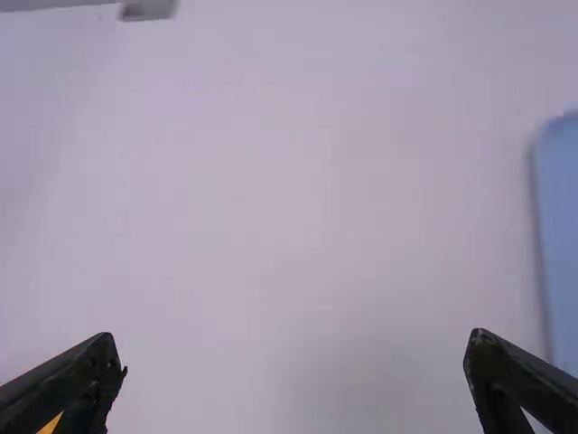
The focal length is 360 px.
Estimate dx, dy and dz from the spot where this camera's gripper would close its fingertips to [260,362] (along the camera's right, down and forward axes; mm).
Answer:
(-21, 61, 146)

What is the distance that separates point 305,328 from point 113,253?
0.550ft

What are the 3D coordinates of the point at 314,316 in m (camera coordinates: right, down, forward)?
(0.017, 0.066, 0.245)

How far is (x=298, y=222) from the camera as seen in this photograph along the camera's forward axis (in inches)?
10.69

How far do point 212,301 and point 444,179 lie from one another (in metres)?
0.195

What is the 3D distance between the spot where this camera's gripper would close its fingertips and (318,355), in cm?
15.3

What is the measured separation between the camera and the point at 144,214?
0.971 ft

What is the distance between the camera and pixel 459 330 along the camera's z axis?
228 millimetres

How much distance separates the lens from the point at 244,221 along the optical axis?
279 millimetres

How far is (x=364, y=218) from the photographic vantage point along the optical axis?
264mm

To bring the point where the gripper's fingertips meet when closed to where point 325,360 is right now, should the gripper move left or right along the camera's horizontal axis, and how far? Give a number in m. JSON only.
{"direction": "right", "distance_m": 0.023}

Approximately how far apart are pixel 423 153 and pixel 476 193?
0.161ft

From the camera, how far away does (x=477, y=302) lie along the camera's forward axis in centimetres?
23.2

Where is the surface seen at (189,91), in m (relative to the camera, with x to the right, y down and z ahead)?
(-0.096, -0.123, 0.336)

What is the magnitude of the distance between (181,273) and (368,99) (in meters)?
0.211

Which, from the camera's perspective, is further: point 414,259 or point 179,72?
point 179,72

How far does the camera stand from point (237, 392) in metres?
0.236

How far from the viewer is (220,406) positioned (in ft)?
0.770

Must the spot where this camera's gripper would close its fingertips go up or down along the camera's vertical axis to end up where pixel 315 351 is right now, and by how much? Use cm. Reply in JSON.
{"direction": "down", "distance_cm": 5.2}

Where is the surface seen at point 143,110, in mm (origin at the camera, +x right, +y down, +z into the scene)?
(-141, -106, 337)

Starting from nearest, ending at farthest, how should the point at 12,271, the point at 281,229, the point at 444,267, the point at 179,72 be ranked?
1. the point at 444,267
2. the point at 281,229
3. the point at 12,271
4. the point at 179,72

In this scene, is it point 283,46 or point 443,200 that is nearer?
point 443,200

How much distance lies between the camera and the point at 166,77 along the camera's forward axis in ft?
1.140

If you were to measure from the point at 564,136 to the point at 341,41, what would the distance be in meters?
0.199

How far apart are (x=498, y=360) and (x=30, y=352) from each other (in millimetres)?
319

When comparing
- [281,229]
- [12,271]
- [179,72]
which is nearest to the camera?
[281,229]

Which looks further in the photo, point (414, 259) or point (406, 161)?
point (406, 161)
